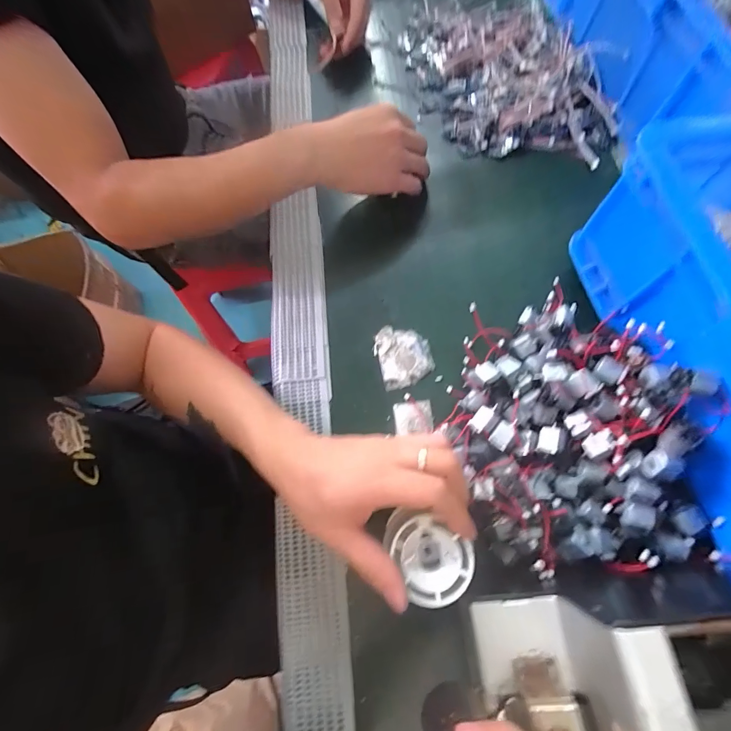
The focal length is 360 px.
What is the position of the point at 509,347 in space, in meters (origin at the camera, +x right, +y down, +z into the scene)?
(0.132, -0.016, 0.332)

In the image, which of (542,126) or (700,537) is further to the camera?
(542,126)

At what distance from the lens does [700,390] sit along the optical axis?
9.80 inches

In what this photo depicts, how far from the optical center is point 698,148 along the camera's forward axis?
276mm

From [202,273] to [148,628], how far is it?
0.567m

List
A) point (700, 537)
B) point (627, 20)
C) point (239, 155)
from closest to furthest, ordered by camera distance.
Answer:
point (700, 537), point (239, 155), point (627, 20)

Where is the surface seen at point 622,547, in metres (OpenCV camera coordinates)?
(0.201, 0.142, 0.283)

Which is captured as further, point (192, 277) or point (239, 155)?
point (192, 277)

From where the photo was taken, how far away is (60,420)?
0.250m

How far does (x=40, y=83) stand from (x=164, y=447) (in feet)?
1.147

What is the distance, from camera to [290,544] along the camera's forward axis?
12.97 inches

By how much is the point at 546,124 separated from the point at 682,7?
0.132m

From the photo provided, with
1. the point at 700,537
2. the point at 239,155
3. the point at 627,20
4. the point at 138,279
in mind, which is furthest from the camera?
the point at 138,279

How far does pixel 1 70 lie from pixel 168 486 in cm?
40.8

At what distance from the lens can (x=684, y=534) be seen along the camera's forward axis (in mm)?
278

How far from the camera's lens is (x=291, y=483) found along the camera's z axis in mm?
258

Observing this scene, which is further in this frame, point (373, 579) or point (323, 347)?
point (323, 347)

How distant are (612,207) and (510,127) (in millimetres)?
201

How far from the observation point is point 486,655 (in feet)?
0.740

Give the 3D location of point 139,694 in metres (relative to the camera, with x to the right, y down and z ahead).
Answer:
(-0.221, 0.322, 0.355)

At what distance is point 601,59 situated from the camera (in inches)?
16.84

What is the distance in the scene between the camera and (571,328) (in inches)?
12.05

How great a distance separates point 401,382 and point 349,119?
0.262 m
